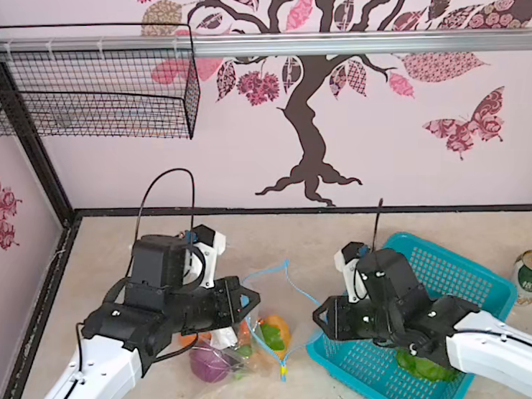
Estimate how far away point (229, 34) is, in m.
0.949
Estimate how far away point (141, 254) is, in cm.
61.1
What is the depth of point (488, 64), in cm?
101.1
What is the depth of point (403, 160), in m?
1.203
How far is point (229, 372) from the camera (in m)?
0.944
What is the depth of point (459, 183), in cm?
122.1
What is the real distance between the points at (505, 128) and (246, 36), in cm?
58.4
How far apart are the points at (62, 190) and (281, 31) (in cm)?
62.5
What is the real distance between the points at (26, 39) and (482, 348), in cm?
91.6
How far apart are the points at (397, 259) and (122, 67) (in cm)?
63.3
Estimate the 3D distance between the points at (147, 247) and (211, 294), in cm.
12.9
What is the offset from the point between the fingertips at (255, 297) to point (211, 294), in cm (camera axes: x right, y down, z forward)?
-5.4, -1.1, -9.7
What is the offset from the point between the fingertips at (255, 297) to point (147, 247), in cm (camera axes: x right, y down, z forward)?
-11.3, -7.3, -19.4
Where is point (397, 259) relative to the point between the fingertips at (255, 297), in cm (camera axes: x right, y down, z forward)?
19.0, -5.9, -14.0
